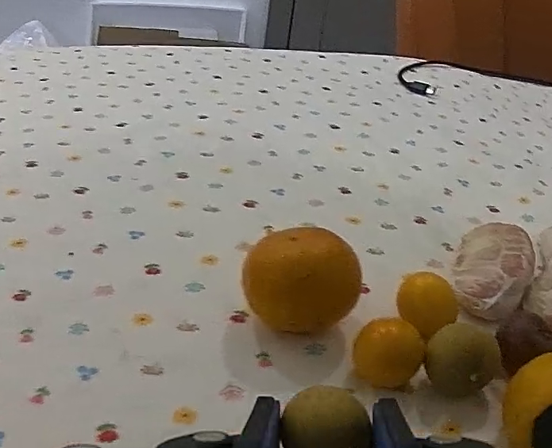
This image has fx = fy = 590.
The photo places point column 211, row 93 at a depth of 17.4 inches.
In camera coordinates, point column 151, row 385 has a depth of 7.6 inches.
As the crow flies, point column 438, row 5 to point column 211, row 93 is 13.5 inches.
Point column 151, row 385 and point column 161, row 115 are 9.6 inches apart.
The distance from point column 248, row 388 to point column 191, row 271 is 2.7 inches.
